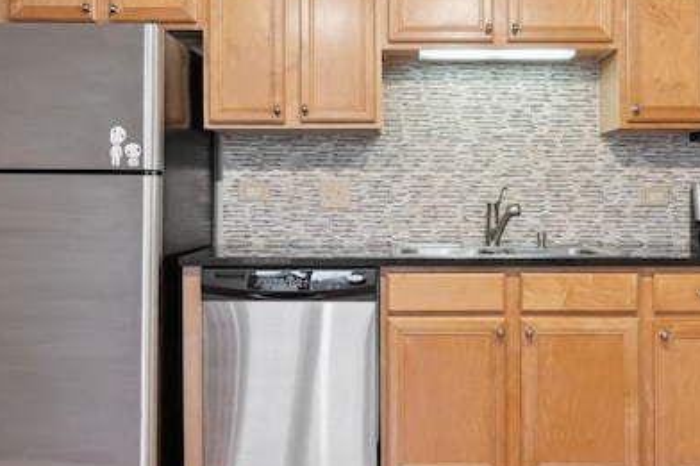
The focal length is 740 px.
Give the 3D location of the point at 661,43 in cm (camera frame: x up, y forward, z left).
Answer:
(79, 292, -129)

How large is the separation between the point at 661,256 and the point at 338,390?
1318 mm

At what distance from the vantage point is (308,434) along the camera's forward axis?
281 cm

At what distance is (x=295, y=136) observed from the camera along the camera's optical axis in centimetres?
344

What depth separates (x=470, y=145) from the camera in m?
3.40

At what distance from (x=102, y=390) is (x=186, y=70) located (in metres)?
1.27

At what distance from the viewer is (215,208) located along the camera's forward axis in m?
3.50

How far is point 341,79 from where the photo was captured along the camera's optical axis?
307 centimetres

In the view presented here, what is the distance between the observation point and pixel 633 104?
2960 millimetres

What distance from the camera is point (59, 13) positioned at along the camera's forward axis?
126 inches

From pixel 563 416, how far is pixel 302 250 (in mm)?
1384

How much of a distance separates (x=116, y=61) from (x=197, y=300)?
91cm

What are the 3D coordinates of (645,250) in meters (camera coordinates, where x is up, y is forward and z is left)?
(-0.08, 3.14, -1.29)

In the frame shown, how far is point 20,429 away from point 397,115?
77.1 inches

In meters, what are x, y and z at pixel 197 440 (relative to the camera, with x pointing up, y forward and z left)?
(-0.76, 2.86, 0.56)

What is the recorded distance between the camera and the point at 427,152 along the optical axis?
342 cm

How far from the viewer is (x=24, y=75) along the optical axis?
271cm

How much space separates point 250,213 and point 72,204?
93 centimetres
